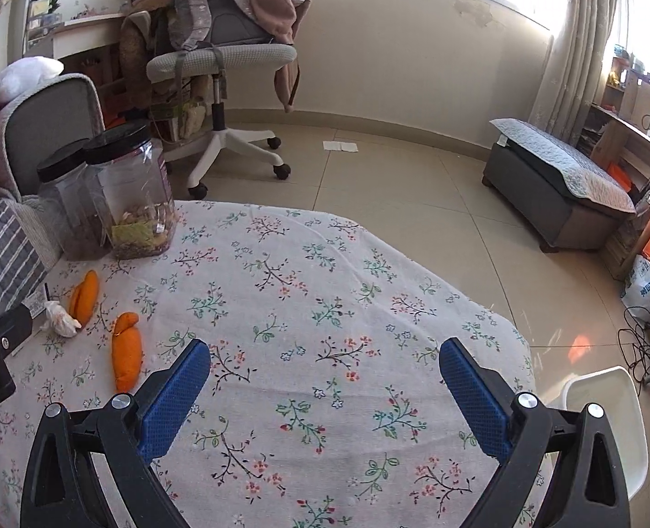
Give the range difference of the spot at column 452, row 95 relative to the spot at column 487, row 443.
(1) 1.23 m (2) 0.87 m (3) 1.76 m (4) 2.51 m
1
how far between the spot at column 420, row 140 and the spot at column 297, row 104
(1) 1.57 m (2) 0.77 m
2
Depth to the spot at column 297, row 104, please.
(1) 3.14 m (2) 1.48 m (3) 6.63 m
2
